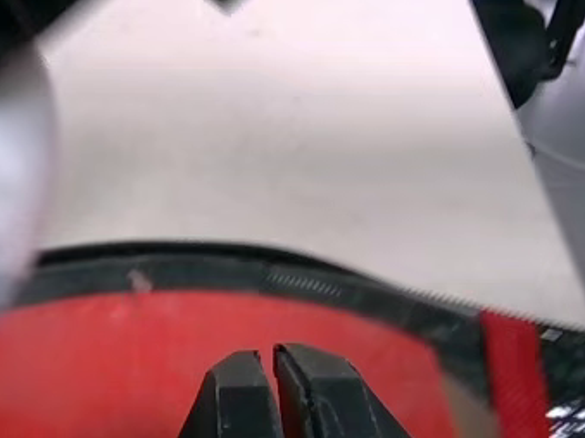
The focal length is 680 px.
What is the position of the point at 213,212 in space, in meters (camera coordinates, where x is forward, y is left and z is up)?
(0.242, 0.028, 0.002)

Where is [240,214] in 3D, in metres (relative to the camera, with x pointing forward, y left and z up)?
(0.244, 0.019, 0.001)

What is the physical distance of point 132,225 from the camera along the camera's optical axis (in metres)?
0.229

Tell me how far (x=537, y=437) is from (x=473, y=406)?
15 mm

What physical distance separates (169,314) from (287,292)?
0.099 ft

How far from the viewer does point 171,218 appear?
23.6 centimetres

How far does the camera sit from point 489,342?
17.4cm

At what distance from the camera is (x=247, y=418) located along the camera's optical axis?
0.073 meters

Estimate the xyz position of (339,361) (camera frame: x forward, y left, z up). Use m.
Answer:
(0.088, -0.006, -0.019)

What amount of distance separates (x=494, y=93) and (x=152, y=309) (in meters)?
0.236

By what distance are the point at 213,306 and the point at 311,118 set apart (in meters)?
0.155

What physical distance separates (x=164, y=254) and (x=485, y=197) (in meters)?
0.138

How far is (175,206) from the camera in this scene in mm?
243

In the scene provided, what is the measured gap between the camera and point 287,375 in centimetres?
8.7

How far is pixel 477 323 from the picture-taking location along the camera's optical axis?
0.179 meters

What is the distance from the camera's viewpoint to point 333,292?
0.174 metres

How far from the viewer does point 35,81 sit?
0.363 ft

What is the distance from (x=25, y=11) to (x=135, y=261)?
9.9 cm
